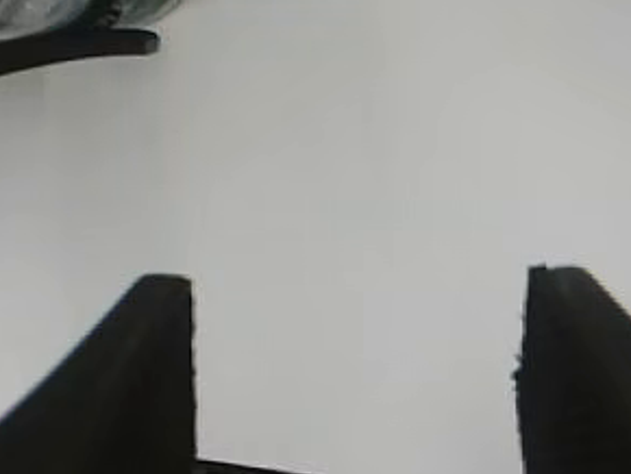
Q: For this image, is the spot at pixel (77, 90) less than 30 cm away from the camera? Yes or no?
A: No.
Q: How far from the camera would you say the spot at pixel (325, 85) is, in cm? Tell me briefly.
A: In camera coordinates, the spot at pixel (325, 85) has a depth of 37.7 cm.
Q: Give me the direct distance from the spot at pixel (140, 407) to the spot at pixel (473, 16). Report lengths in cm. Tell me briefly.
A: Going straight from the spot at pixel (140, 407) to the spot at pixel (473, 16) covers 27.9 cm.
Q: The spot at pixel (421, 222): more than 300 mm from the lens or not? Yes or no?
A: Yes.
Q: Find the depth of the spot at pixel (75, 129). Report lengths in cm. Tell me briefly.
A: The camera is separated from the spot at pixel (75, 129) by 41.5 cm.
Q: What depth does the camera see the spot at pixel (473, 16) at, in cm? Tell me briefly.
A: In this image, the depth of the spot at pixel (473, 16) is roughly 35.3 cm.
